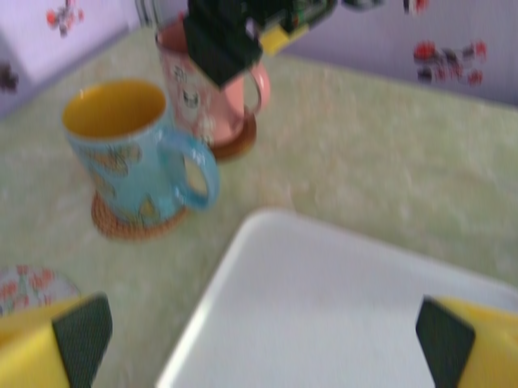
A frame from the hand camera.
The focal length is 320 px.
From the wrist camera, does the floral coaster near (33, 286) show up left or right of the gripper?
left

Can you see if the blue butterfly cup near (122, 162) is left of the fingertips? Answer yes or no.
Yes.

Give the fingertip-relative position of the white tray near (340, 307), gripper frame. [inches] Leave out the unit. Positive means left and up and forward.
(-2.6, -5.8, +4.8)

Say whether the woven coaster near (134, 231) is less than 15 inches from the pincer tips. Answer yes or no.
Yes.

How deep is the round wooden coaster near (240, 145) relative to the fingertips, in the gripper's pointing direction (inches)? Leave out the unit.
11.7

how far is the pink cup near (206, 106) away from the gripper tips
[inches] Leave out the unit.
10.9

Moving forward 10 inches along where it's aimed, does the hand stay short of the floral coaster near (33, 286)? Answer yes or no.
No.

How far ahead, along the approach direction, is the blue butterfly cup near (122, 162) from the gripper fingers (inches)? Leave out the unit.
6.0

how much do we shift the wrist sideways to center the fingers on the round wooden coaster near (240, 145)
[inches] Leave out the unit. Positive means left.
+1.1

